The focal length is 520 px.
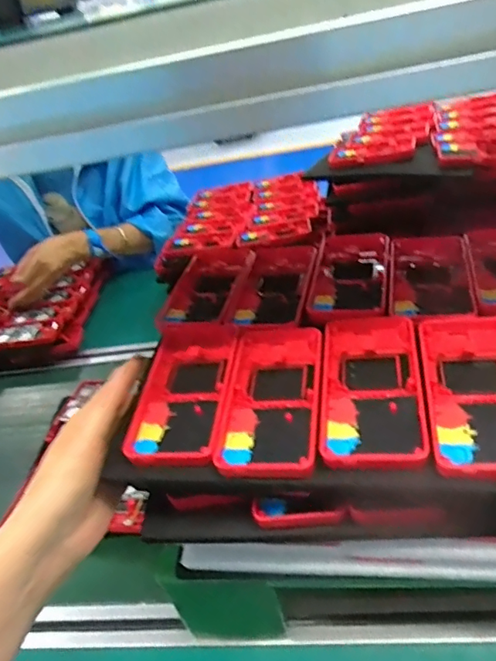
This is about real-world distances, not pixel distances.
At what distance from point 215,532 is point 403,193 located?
1.954ft

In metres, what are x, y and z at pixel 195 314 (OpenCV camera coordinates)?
(-0.047, -0.014, 0.476)

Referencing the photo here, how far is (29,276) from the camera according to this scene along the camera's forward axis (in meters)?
1.037

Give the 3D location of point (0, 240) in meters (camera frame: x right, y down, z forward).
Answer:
(-0.656, -0.238, 1.389)

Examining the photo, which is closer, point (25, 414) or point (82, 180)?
point (25, 414)

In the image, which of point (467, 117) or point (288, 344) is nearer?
point (288, 344)

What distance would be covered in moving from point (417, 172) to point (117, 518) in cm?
59.9

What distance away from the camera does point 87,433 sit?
1.132 feet

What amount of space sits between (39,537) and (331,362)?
0.732 ft

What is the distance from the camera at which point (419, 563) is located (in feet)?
1.164

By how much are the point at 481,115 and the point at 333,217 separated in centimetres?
29.9

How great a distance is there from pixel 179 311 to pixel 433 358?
22.3 cm

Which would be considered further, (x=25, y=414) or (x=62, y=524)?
(x=25, y=414)

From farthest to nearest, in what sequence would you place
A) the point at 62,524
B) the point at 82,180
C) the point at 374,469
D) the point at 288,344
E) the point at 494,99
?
1. the point at 82,180
2. the point at 494,99
3. the point at 288,344
4. the point at 62,524
5. the point at 374,469

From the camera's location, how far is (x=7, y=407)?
904mm

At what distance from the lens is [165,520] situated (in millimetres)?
373

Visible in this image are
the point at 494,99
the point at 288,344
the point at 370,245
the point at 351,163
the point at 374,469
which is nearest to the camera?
the point at 374,469

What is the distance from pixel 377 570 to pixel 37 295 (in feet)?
2.830

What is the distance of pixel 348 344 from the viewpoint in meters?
0.389

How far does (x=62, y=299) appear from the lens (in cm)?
101.9

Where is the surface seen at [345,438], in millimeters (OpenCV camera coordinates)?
(59, 66, 318)

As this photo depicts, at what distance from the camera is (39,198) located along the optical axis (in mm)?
1160

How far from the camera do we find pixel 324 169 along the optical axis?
825 mm
